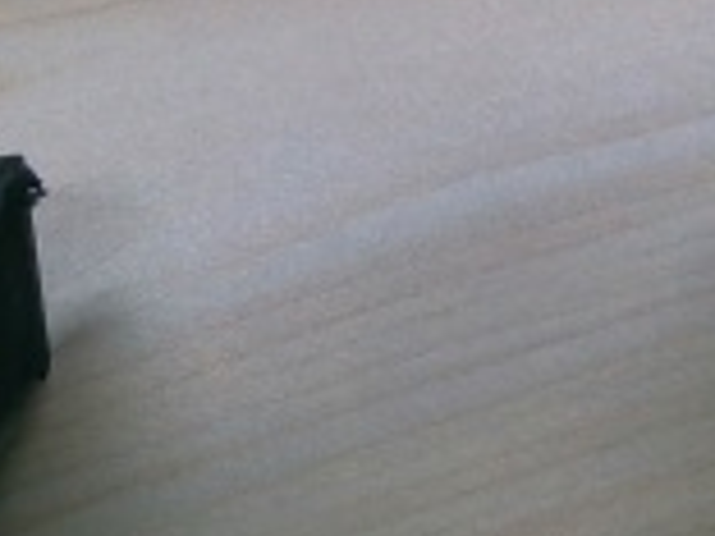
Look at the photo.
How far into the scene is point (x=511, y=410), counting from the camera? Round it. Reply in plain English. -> Looks like 10 centimeters.
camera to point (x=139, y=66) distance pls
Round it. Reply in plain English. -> It's 12 centimeters away.
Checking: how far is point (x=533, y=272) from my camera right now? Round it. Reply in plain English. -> The camera is 11 centimeters from point (x=533, y=272).
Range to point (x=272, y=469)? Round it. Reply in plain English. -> I'd estimate 10 centimeters.
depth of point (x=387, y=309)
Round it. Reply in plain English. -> It's about 10 centimeters away.
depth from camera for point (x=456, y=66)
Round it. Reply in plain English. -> The camera is 11 centimeters from point (x=456, y=66).
